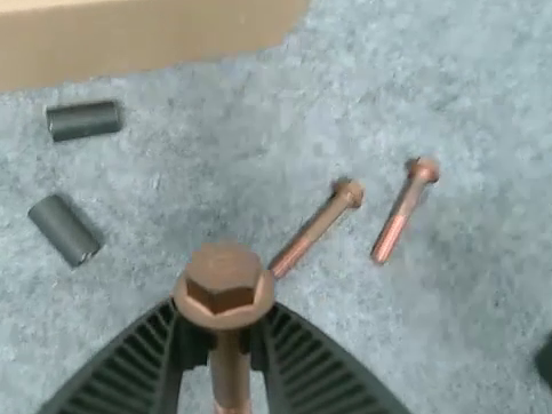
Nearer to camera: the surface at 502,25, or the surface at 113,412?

The surface at 113,412

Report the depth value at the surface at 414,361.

About 30.5 cm

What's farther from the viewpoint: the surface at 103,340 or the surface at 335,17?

The surface at 335,17

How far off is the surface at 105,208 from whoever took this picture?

About 26.5 cm

